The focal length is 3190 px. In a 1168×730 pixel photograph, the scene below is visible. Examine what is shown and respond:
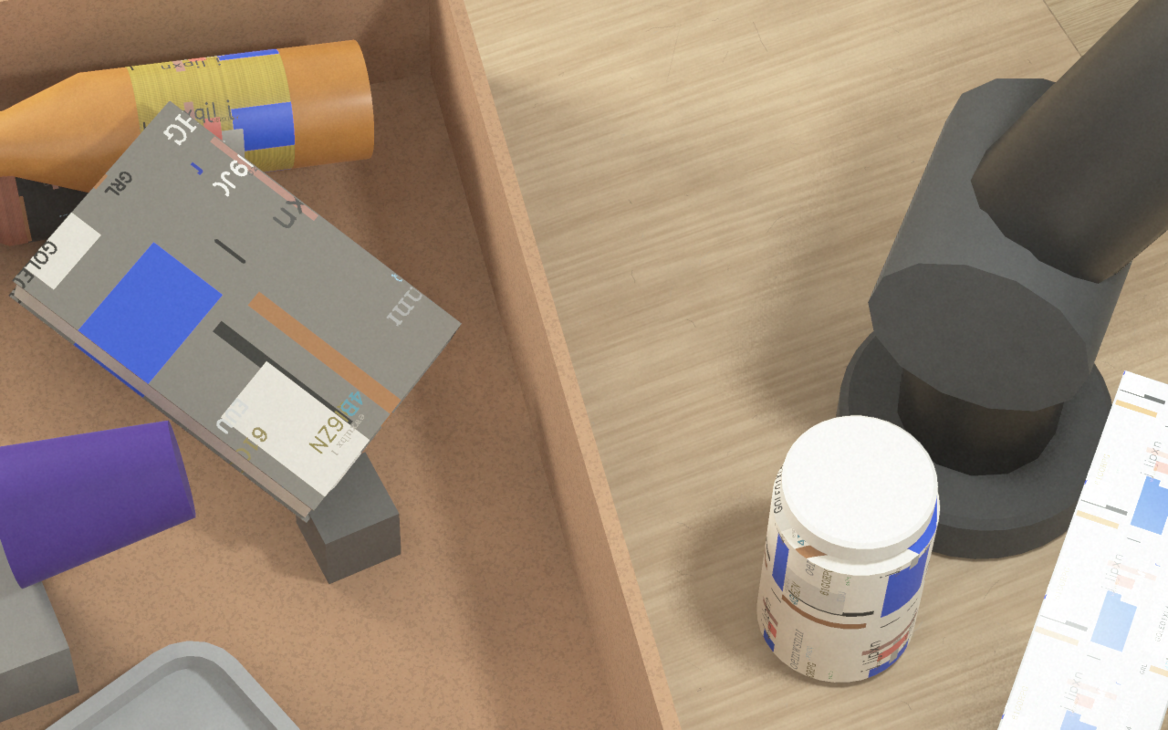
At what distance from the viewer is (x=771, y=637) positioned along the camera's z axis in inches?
58.93

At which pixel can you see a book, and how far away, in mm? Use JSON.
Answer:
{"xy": [234, 310], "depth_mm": 1502}

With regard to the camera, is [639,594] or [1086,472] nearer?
[639,594]

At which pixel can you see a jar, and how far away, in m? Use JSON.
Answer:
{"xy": [848, 548], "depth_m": 1.399}

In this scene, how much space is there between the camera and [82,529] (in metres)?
1.427

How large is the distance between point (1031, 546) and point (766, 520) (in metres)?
0.129

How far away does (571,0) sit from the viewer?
5.672 ft

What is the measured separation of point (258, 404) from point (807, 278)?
308 mm

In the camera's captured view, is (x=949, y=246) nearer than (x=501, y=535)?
Yes

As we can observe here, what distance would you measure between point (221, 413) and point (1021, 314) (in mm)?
376

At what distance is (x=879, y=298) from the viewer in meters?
1.411

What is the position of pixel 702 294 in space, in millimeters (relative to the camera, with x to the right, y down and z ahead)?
(60, -36, 1624)

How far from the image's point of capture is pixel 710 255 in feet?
5.371

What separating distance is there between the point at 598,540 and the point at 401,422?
17.9 cm

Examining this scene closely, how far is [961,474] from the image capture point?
152.7 centimetres

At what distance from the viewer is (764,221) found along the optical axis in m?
1.650

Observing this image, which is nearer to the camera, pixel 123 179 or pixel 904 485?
pixel 904 485

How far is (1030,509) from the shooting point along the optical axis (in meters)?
1.517

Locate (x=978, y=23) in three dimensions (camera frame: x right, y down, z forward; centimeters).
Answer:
(21.4, -18.5, 172.7)
